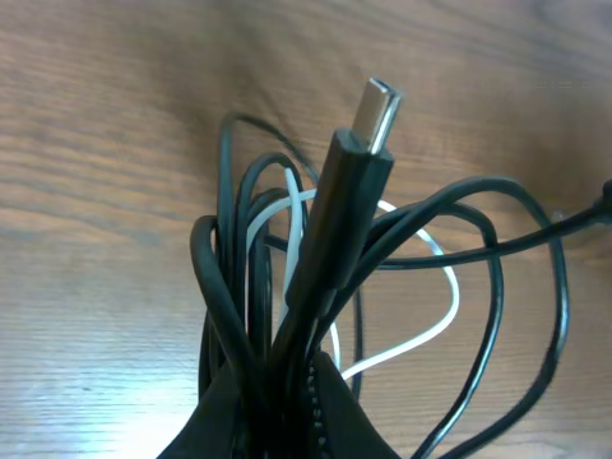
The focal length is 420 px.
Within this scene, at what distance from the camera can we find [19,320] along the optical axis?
0.259 metres

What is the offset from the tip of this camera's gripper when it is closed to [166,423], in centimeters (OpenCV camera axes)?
(-9.2, 10.4, 19.1)

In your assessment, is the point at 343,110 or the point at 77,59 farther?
the point at 343,110

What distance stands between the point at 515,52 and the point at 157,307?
16.12 inches

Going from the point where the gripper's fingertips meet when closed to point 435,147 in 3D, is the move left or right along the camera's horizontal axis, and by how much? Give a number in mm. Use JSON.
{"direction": "right", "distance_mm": 122}

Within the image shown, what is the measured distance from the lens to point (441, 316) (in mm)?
369

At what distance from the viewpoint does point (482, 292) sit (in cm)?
38.5

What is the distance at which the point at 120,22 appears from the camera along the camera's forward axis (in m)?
0.293

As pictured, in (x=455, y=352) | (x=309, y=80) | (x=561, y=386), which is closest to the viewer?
(x=309, y=80)

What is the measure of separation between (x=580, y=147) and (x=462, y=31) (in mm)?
174

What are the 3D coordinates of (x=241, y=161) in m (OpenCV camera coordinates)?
(-0.050, -0.053, 0.317)

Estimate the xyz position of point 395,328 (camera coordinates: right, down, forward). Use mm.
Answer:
(75, 83, 353)

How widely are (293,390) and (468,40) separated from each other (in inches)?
16.22

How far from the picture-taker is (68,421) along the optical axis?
265 mm

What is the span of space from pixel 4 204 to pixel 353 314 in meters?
0.266

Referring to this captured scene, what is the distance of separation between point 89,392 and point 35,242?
107mm

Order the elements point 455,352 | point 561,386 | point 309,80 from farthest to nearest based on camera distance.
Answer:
point 561,386 > point 455,352 > point 309,80

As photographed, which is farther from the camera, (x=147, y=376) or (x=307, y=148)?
(x=307, y=148)

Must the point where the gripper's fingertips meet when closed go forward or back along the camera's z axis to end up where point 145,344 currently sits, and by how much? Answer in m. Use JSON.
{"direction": "forward", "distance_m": 0.190}

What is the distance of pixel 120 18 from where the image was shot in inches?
11.56

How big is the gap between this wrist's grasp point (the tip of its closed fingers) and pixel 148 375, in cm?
22.7

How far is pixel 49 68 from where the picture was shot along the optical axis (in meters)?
0.275

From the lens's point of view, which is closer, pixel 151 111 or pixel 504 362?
pixel 151 111

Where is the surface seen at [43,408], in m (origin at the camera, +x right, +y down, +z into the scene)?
(-0.173, 0.118, 0.261)

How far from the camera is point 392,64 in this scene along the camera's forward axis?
37.0 cm

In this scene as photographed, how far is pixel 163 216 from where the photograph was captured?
29.5 cm
